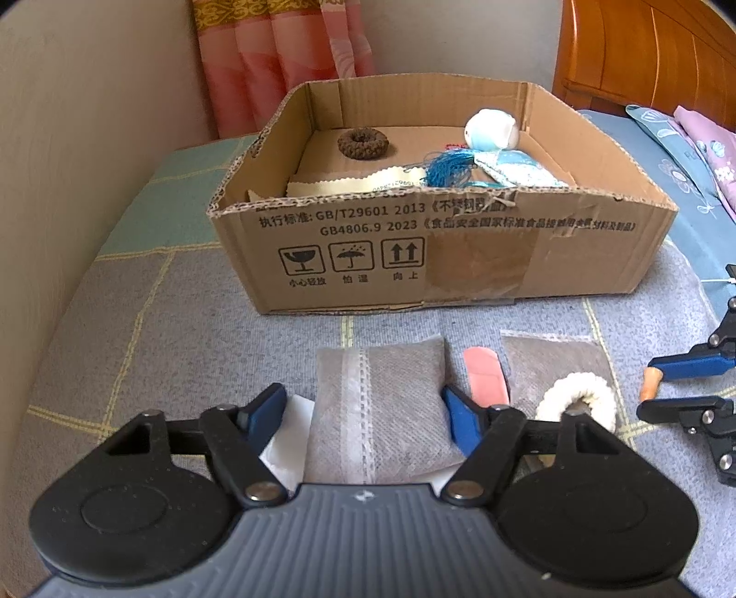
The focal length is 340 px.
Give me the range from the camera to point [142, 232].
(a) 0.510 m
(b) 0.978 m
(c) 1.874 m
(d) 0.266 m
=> d
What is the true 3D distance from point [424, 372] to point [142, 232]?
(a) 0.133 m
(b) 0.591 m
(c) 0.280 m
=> c
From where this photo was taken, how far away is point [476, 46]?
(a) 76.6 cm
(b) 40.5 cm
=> a
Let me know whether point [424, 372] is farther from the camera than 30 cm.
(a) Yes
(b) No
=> b
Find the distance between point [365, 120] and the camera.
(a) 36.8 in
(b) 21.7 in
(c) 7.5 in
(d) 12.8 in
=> d
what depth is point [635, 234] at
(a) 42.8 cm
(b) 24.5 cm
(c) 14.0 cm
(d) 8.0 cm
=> c
